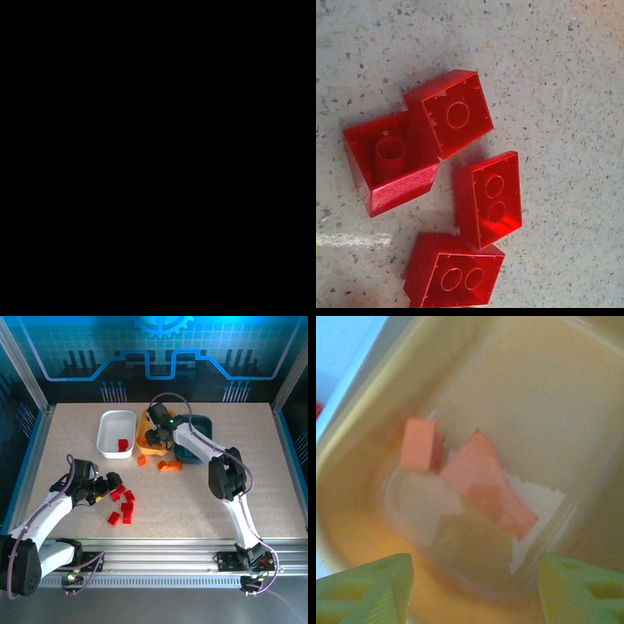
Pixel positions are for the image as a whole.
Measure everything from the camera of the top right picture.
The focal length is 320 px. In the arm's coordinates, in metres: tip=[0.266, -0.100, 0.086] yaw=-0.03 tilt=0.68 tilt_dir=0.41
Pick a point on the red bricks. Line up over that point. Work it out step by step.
Red bricks: at (451, 112)
Where the gripper would land: (401, 184)
Gap right in the image ≈ 0.028 m
Gap up in the image ≈ 0.026 m
Image right, in the arm's axes = (cos(yaw), sin(yaw)) = (cos(-0.03), sin(-0.03)) = (1.000, -0.030)
Image up, in the arm's axes = (-sin(yaw), cos(yaw)) = (0.030, 1.000)
Move = gap right × image right + gap up × image up = 0.028 × (1.000, -0.030) + 0.026 × (0.030, 1.000) = (0.029, 0.025) m
Goal = tip + move = (0.266, -0.100) + (0.029, 0.025) = (0.295, -0.075) m
Length of the move = √(0.029² + 0.025²) = 0.038 m
Already lined up (within 0.02 m)? 0.038 ≥ 0.02, so no
